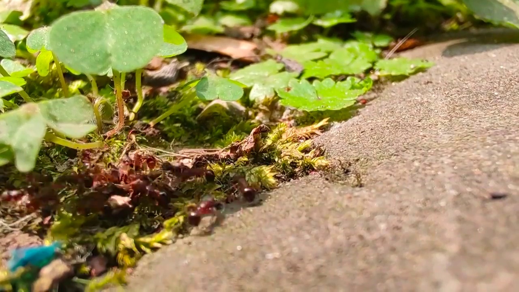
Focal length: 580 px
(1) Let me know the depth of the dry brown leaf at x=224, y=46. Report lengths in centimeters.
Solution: 9.9
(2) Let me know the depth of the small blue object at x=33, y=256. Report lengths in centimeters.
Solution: 5.1
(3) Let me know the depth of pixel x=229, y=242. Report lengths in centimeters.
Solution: 5.3
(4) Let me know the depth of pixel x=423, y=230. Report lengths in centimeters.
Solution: 4.8
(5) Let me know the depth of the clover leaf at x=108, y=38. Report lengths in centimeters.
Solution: 5.8
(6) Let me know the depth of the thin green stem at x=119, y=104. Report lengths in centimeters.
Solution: 6.8
